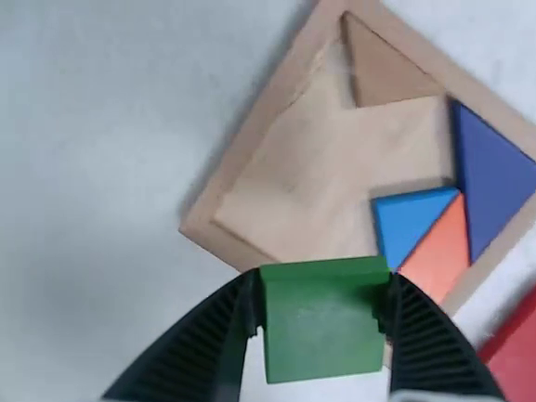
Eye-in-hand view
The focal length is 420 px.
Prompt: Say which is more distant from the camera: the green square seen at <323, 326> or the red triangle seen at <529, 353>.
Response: The red triangle

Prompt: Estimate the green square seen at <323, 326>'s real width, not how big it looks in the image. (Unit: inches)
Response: 1.4 in

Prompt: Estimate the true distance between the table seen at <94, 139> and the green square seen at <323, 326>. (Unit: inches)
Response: 4.9 in

